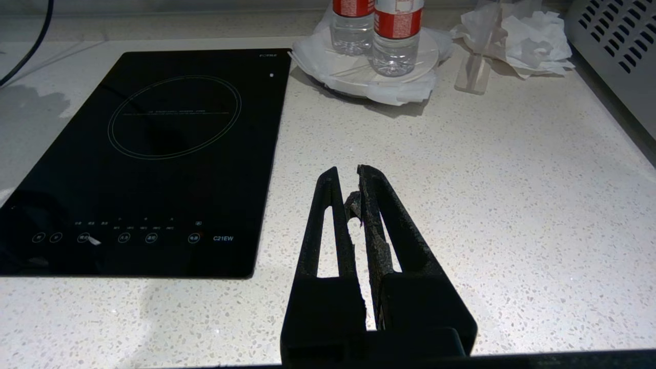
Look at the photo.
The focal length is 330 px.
How far is the worktop at (x=512, y=204) from the spot at pixel (x=383, y=117)?
around 19.9 cm
Depth of the spot at pixel (x=171, y=185) from the viewer?
around 39.5 cm
the depth at the worktop at (x=512, y=204)?
around 36.7 cm
Is the spot at pixel (x=176, y=83) at a shallower depth than the spot at pixel (x=106, y=279)? (Y/N)
N
Range to the spot at pixel (x=69, y=103)?
around 51.2 cm
Give me the depth of the spot at pixel (x=541, y=330).
around 28.4 cm
The spot at pixel (x=632, y=151) is how far from the camera?
around 41.3 cm
